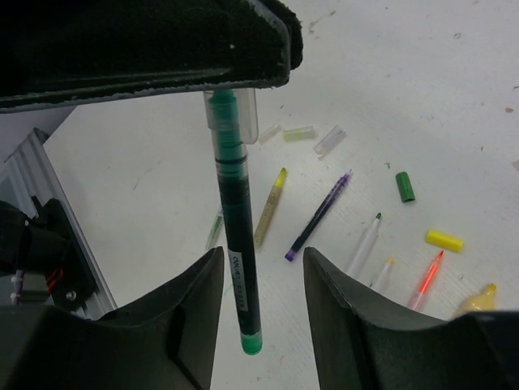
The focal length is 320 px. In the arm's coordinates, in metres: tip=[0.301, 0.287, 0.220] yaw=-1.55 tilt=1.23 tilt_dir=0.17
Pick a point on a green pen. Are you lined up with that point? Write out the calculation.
Green pen: at (229, 148)
Spot straight below the gripper: (342, 275)
Error right in the image ~ 0.016 m (as if seen from straight overhead; perspective puts the point's pixel left of the landing spot)
Error up in the image ~ 0.015 m
Image right, in the arm's axes = (cos(yaw), sin(yaw)) = (cos(-1.55), sin(-1.55)) = (0.021, -1.000)
Image up, in the arm's axes = (-sin(yaw), cos(yaw)) = (1.000, 0.021)
Move = error right * image right + error up * image up = 0.016 * (0.021, -1.000) + 0.015 * (1.000, 0.021) = (0.015, -0.016) m
Target = tip + move = (0.301, 0.287) + (0.015, -0.016) = (0.316, 0.271) m
Length of the move = sqrt(0.015**2 + (-0.016)**2) = 0.022 m
Lined up (within 0.02 m)? 0.022 >= 0.02, so no
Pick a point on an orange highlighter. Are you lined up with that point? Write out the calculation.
Orange highlighter: at (417, 301)
Spot straight below the gripper: (342, 275)
Error right in the image ~ 0.068 m
Error up in the image ~ -0.026 m
Image right, in the arm's axes = (cos(yaw), sin(yaw)) = (cos(-1.55), sin(-1.55)) = (0.021, -1.000)
Image up, in the arm's axes = (-sin(yaw), cos(yaw)) = (1.000, 0.021)
Move = error right * image right + error up * image up = 0.068 * (0.021, -1.000) + (-0.026) * (1.000, 0.021) = (-0.025, -0.069) m
Target = tip + move = (0.301, 0.287) + (-0.025, -0.069) = (0.276, 0.218) m
Length of the move = sqrt((-0.025)**2 + (-0.069)**2) = 0.073 m
Lined up (within 0.02 m)? 0.073 >= 0.02, so no
